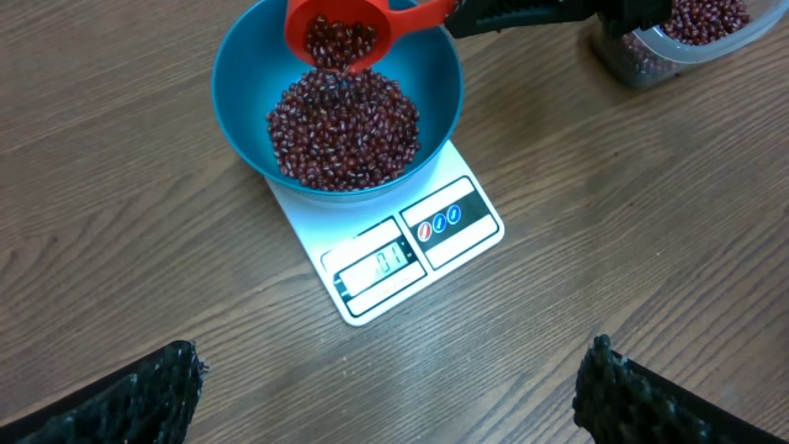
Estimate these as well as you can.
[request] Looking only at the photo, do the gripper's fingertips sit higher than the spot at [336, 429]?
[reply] Yes
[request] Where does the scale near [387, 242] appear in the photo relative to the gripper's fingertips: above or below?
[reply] Above
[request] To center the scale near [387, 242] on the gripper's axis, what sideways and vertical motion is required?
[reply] Left by 0.6 centimetres, down by 8.4 centimetres
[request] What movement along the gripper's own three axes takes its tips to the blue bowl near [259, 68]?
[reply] Left by 10.4 centimetres, up by 4.4 centimetres, forward by 25.5 centimetres
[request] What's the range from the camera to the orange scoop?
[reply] About 23.0 centimetres
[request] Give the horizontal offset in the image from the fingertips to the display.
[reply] Left by 1.3 centimetres
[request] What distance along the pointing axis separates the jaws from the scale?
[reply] About 21.1 centimetres
